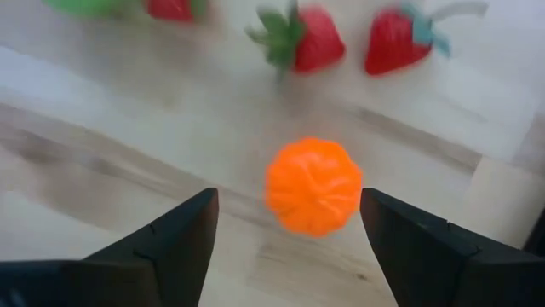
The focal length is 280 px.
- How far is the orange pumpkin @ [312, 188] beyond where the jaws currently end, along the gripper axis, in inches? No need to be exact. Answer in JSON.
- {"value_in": 1}
